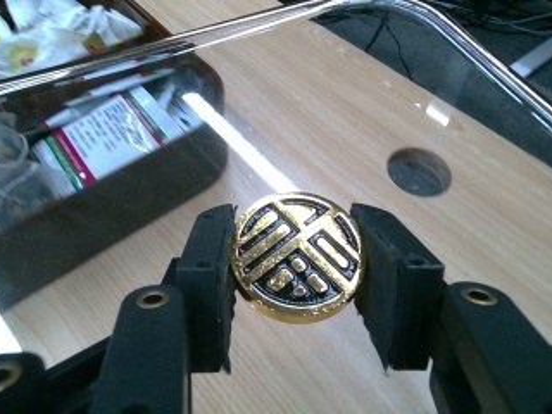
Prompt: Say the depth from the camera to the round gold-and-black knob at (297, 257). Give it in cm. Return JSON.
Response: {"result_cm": 9.0}

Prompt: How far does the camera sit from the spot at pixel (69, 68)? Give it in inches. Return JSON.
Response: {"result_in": 10.5}

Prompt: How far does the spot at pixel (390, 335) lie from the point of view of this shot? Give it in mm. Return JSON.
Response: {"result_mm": 77}

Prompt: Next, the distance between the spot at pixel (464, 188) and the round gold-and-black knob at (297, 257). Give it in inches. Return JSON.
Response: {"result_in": 9.7}

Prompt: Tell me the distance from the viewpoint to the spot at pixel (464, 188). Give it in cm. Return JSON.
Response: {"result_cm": 29.2}

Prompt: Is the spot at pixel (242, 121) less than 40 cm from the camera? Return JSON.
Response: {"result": true}

